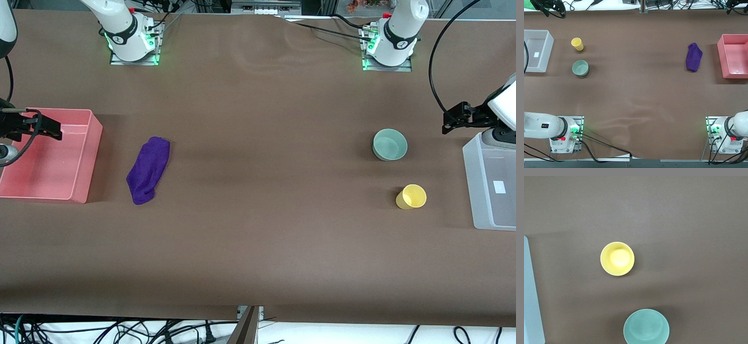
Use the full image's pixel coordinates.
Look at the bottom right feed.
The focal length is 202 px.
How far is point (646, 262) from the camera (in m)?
0.539
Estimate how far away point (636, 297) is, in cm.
55.2
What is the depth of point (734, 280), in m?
0.556
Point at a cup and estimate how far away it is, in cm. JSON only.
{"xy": [617, 259], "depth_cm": 53.0}
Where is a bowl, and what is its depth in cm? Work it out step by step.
Location: (646, 330)
Edge pixels: (623, 330), (669, 330)
Apparent size = 669 − 623 = 46 px
Real size ≈ 12.5 cm
Depth = focal length × real size ÷ apparent size = 202 × 12.5 ÷ 46 = 54.9 cm
